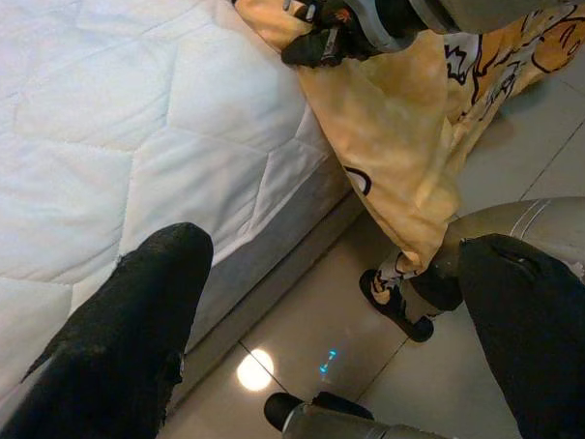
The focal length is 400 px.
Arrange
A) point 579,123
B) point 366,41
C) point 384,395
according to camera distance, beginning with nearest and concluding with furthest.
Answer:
point 366,41 → point 384,395 → point 579,123

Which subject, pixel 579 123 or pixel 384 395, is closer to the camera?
pixel 384 395

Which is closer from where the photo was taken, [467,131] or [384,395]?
[467,131]

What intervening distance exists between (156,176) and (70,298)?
110 mm

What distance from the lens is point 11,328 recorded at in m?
0.285

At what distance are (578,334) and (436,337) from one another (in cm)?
81.9

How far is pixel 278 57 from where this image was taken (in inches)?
13.40

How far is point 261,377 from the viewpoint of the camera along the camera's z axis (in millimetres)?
784

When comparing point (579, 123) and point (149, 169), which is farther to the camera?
point (579, 123)

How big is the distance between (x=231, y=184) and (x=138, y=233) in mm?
84

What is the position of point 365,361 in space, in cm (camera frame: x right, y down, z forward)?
(14.8, 28.5, 79.5)

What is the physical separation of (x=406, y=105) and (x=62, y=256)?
1.123ft

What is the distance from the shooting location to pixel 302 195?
44.2 cm

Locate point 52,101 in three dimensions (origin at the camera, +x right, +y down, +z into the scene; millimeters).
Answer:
(-187, -93, 312)

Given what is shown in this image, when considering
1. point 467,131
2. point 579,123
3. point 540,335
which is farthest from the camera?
point 579,123

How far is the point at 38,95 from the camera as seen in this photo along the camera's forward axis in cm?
31.3

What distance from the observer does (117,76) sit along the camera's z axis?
1.049 feet

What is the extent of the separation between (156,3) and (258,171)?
0.170 metres

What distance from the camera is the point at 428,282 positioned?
53.4 centimetres

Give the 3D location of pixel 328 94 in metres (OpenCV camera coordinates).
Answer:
(0.032, -0.111, 0.352)

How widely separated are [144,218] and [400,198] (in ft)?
0.867

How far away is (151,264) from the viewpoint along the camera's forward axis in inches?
3.03

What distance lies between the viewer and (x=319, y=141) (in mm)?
397
